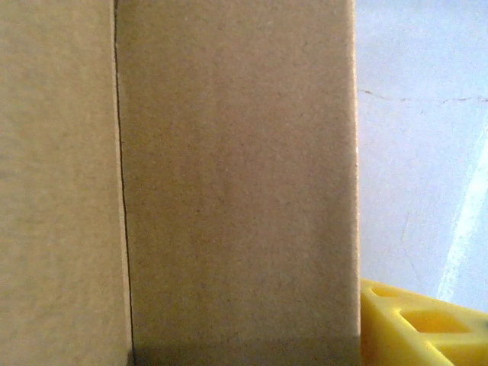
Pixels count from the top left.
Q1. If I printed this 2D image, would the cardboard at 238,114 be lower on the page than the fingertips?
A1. No.

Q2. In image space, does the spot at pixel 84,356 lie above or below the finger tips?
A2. Below.

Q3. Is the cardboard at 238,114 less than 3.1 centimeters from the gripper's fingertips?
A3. No.

